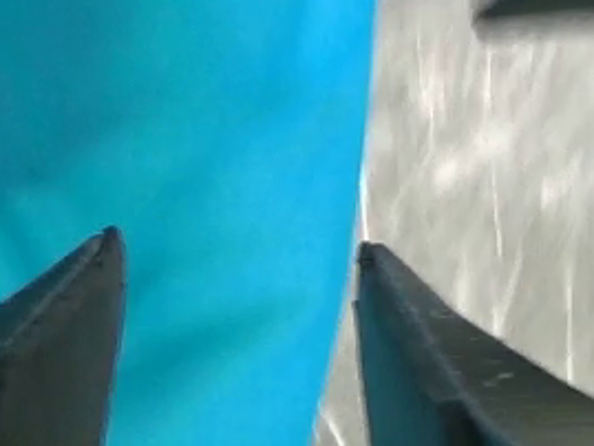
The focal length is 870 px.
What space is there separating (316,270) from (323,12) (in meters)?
0.092

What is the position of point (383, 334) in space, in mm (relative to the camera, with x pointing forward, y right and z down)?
(119, 12, 15)

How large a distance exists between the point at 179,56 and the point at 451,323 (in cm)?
17.9

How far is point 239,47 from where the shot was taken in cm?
28.0

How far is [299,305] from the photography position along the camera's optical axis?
31.0 cm

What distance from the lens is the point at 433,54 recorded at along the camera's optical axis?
35.0 centimetres

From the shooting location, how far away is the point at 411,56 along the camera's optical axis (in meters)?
0.344

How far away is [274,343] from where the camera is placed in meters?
0.307

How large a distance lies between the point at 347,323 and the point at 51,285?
23.6 centimetres

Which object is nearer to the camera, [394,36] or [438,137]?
[394,36]

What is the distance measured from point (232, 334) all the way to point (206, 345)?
0.010 m

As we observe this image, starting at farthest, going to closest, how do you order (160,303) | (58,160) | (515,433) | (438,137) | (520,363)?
1. (438,137)
2. (160,303)
3. (58,160)
4. (520,363)
5. (515,433)

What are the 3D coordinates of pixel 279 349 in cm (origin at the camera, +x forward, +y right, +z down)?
(30.9, -0.6, 4.4)

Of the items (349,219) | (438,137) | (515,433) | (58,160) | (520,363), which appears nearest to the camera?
(515,433)

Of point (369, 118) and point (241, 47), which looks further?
point (369, 118)

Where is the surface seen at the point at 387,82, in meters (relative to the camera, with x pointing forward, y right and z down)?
(0.338, 0.035, -0.055)

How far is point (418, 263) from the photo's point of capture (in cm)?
36.4

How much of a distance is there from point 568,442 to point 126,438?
0.744 feet

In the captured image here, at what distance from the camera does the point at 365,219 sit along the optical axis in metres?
0.342

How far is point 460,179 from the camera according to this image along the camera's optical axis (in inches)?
14.62

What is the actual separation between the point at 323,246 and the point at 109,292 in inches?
7.06

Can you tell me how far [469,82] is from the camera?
0.365 m

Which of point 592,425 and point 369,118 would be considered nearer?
point 592,425
